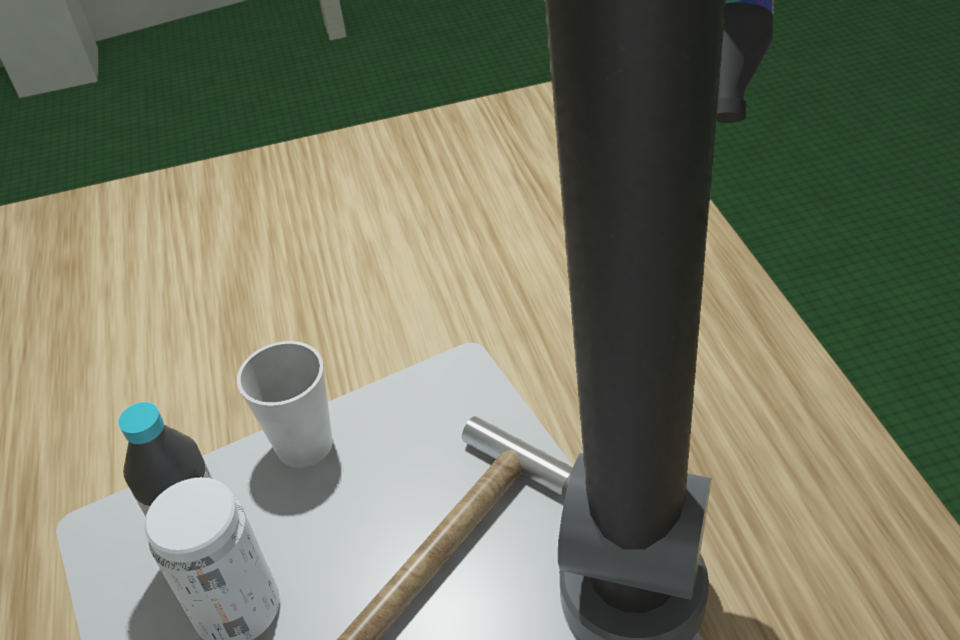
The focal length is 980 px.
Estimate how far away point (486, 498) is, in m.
0.839
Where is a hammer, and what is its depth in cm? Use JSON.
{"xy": [460, 521], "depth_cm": 82.2}
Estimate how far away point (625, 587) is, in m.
0.714
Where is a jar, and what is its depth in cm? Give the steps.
Position in the image: (212, 560)
Edge pixels: (169, 584), (256, 540)
Apparent span = sqrt((256 - 169)^2 + (584 - 540)^2) = 97 px
True span ≈ 6.9 cm
Distance from the camera = focal length * true span / apparent span = 980 * 6.9 / 97 = 69.7 cm
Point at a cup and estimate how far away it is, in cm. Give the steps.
Position in the image: (294, 418)
Edge pixels: (264, 347), (327, 454)
Apparent span = sqrt((327 - 264)^2 + (454 - 347)^2) = 124 px
True span ≈ 11.5 cm
Distance from the camera = focal length * true span / apparent span = 980 * 11.5 / 124 = 90.9 cm
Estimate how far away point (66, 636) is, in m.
0.804
